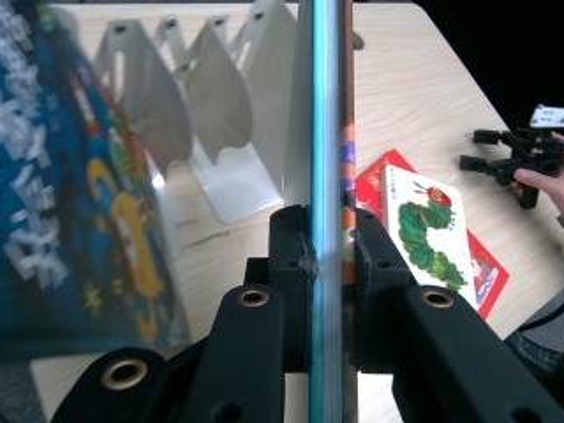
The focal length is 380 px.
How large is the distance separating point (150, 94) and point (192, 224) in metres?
0.14

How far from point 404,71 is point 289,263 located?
67.8 cm

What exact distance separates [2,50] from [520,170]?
60.7 cm

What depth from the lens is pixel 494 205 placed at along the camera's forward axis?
0.61 meters

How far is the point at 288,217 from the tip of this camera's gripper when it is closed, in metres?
0.01

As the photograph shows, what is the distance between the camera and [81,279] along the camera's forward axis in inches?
6.96

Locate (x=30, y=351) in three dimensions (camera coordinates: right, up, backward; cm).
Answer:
(-8.3, -4.6, -12.6)

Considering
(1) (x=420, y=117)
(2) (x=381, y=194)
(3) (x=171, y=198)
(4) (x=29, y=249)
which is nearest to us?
(4) (x=29, y=249)

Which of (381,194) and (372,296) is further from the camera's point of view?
(381,194)

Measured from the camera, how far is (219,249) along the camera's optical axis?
0.41m

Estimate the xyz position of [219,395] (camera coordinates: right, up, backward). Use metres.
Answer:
(-0.008, -0.024, -0.050)

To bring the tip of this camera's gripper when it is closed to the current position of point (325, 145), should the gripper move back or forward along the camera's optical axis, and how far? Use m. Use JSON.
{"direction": "back", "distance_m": 0.022}

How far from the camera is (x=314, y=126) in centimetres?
9.2

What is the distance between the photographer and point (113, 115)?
1.074 ft

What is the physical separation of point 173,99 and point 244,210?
16.3 cm

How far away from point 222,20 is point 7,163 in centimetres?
25.1

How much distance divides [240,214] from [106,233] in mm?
215

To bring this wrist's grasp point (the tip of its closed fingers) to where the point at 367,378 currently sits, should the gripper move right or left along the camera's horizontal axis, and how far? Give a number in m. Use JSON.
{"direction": "right", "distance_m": 0.079}

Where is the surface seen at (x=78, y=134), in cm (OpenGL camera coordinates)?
(-12.0, 4.5, -22.7)

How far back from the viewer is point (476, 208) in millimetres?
586

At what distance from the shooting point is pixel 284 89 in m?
0.40

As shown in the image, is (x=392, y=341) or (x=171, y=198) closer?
(x=392, y=341)

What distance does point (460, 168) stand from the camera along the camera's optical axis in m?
0.61

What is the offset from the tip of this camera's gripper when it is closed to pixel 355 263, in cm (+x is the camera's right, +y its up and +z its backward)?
(0.5, -0.4, 2.8)

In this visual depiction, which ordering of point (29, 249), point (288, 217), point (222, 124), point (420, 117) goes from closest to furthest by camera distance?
point (288, 217), point (29, 249), point (222, 124), point (420, 117)

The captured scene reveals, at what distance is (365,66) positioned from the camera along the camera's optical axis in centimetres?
63.5

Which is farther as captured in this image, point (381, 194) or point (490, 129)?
point (490, 129)
